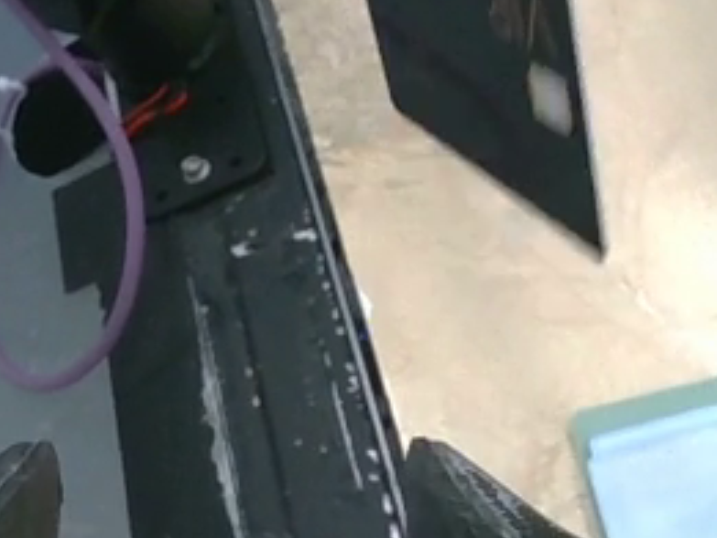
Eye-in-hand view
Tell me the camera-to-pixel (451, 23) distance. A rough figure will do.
20 centimeters.
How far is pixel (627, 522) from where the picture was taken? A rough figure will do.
37 centimeters.
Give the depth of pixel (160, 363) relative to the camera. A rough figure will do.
47 centimeters.
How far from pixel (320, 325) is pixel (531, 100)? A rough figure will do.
28 centimeters.
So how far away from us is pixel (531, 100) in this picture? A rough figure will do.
19 centimeters.
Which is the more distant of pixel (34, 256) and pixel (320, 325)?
Pixel (34, 256).
